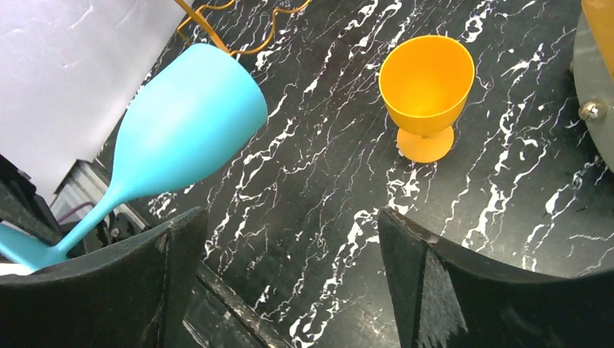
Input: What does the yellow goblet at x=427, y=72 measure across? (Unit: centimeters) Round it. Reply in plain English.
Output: A grasp on the yellow goblet at x=427, y=72 requires a jaw opening of about 8 cm.
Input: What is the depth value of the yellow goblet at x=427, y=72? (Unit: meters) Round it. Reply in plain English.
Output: The yellow goblet at x=427, y=72 lies at roughly 0.33 m from the camera.
